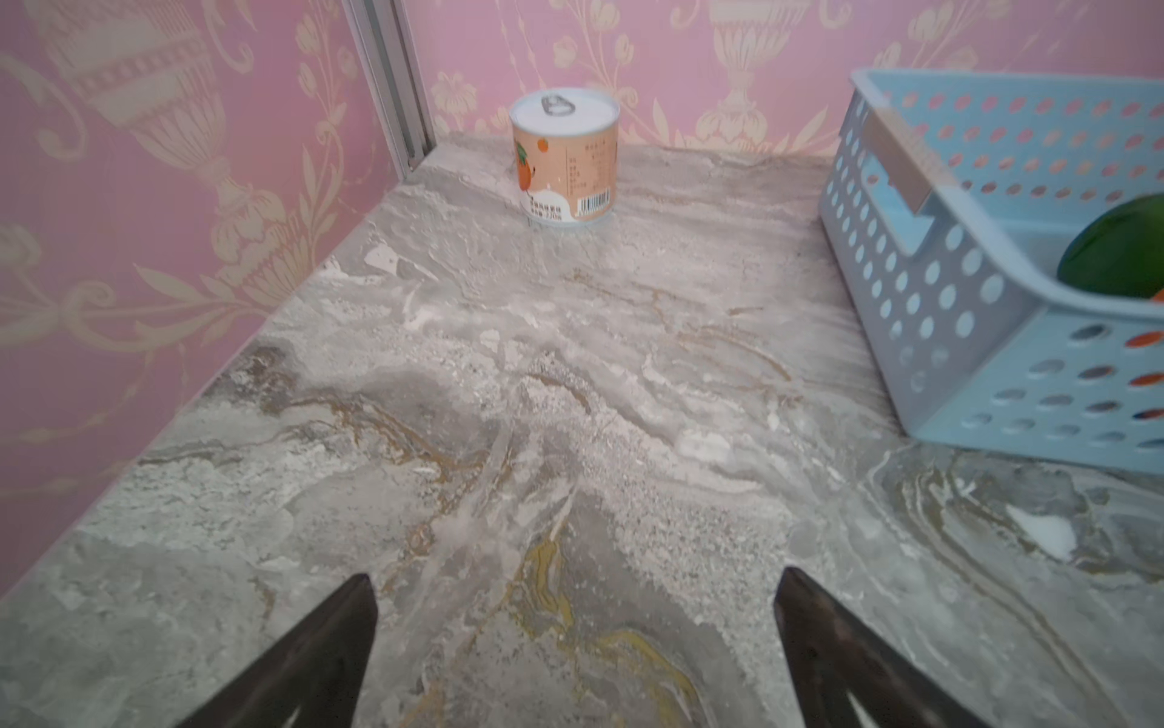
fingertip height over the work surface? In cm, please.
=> 5.7 centimeters
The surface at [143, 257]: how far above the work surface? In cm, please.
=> 3.3 centimeters
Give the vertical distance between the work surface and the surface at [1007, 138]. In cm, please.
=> 5.6 centimeters
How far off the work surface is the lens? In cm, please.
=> 16.2 centimeters
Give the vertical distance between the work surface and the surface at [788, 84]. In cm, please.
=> 4.8 centimeters
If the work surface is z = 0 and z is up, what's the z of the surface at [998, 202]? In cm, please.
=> 1.9 centimeters
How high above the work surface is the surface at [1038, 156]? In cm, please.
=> 4.8 centimeters
